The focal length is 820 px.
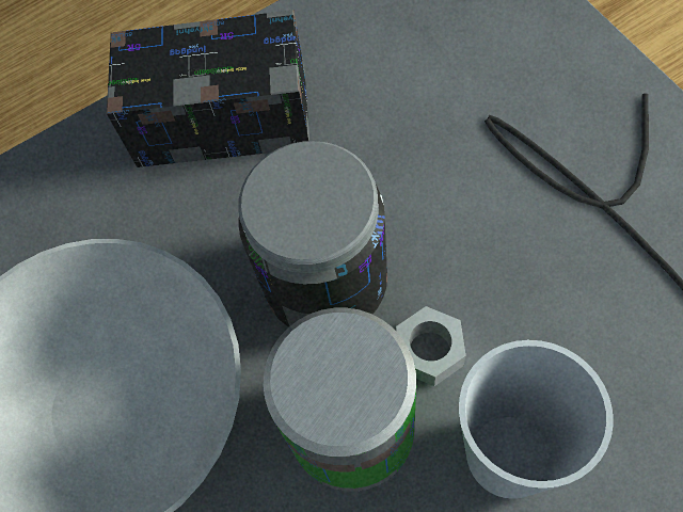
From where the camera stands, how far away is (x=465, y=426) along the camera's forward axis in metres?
0.387

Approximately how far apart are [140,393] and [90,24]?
1381 mm

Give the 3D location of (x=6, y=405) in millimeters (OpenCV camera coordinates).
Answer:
(-206, 92, 497)

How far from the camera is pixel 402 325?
0.497 meters

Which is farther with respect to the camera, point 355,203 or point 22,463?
point 22,463

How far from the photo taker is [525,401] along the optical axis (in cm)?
46.2

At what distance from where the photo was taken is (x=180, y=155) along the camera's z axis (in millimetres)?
571

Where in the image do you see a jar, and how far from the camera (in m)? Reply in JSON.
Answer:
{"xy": [314, 230], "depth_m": 0.427}

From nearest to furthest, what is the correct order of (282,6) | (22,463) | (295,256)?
(295,256) < (22,463) < (282,6)

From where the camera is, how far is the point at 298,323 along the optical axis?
0.408 metres

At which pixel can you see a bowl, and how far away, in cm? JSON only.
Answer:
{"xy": [84, 384], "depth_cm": 51.2}

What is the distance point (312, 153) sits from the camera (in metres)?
0.446

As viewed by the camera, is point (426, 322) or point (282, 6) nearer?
point (426, 322)

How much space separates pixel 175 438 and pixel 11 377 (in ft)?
0.366

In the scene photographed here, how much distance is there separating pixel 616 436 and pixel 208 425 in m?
0.235

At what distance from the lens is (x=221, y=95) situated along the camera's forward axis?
20.42 inches

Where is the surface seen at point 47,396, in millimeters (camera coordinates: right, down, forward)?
(-185, 88, 510)

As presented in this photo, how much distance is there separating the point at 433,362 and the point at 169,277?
0.167 m

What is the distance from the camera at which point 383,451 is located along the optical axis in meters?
0.400

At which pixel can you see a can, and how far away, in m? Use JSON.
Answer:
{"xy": [344, 397], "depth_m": 0.390}
